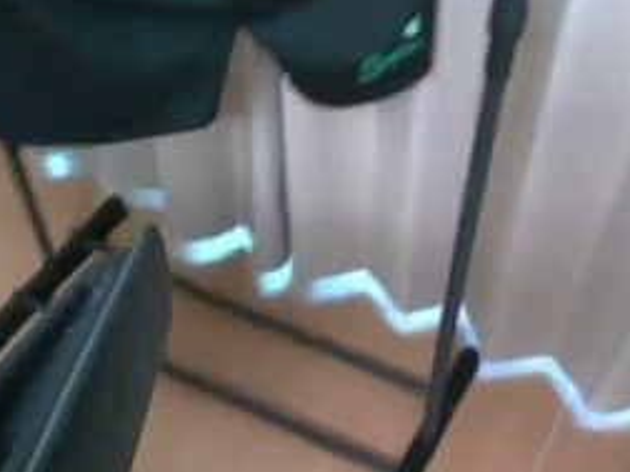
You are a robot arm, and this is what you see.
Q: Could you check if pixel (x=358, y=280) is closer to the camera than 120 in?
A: yes
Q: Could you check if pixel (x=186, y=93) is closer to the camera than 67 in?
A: yes
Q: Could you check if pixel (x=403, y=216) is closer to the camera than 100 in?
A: yes
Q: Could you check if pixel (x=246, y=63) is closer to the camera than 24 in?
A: no
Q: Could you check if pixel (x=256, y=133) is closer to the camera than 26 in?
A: no
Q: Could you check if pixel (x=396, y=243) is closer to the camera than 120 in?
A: yes
